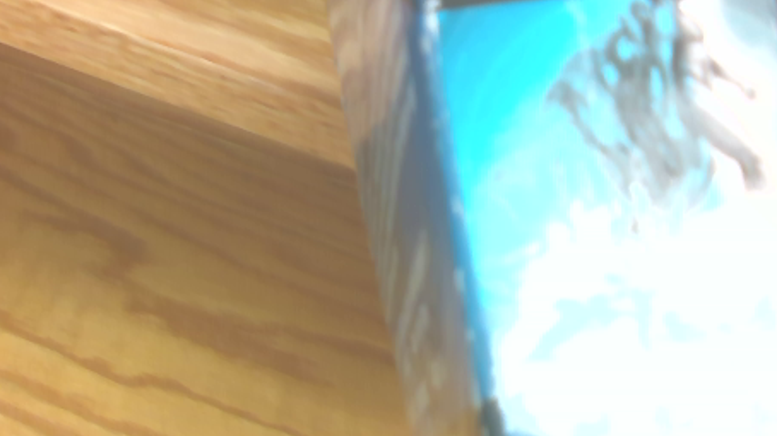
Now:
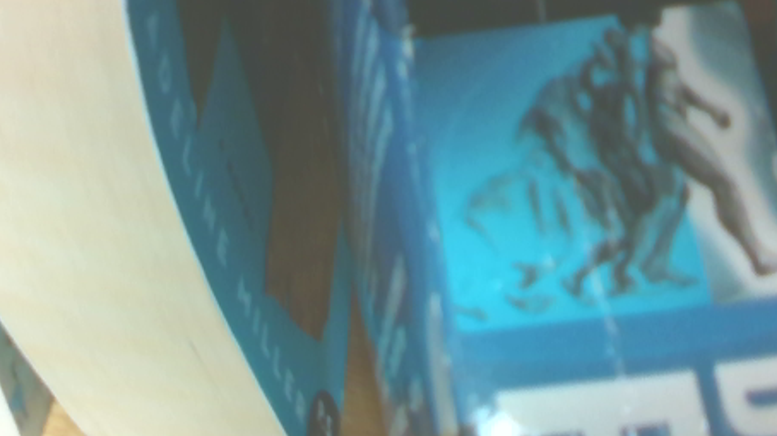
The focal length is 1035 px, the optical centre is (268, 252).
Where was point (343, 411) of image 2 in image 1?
out of view
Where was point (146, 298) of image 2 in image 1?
out of view
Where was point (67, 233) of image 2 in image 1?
out of view
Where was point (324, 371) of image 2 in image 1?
out of view
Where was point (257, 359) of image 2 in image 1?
out of view
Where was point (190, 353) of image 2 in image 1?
out of view
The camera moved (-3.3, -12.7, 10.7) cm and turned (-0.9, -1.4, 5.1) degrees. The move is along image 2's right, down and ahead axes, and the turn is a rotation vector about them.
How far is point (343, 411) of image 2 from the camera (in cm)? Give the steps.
Same point in image 1: out of view, so can't triangulate
Estimated depth: about 19.6 cm
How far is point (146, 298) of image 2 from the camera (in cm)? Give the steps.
Same point in image 1: out of view, so can't triangulate
Estimated depth: about 13.8 cm
